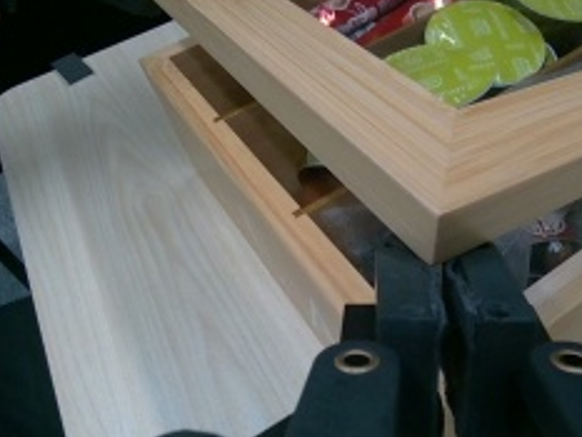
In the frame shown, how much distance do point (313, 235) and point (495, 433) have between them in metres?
0.103

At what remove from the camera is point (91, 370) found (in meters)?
0.252

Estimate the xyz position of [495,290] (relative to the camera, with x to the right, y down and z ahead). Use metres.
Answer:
(0.030, 0.011, 0.076)

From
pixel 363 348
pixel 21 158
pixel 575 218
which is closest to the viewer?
pixel 363 348

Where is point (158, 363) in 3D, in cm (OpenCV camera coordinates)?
(-5.6, 6.3, 24.5)

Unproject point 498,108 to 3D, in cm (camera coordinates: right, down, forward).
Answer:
(4.1, -2.2, 10.4)

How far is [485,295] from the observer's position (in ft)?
0.244

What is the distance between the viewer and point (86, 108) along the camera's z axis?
0.416 metres

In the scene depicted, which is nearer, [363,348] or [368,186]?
[363,348]

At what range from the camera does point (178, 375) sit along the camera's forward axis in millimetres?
238

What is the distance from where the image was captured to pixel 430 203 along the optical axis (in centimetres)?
8.2

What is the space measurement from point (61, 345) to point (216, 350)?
0.076m

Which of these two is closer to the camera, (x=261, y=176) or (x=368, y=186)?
(x=368, y=186)

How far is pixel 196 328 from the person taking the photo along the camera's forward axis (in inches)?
9.96

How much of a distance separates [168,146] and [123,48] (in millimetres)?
155

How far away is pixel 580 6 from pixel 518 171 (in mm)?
185

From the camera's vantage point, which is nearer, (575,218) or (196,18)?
(575,218)

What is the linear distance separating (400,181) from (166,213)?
0.243 m

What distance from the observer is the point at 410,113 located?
105 mm

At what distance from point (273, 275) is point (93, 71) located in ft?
0.930

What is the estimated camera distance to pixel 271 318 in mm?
245

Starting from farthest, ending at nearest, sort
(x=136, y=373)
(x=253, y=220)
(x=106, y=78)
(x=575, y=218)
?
(x=106, y=78)
(x=136, y=373)
(x=253, y=220)
(x=575, y=218)

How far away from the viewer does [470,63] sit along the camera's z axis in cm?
19.9
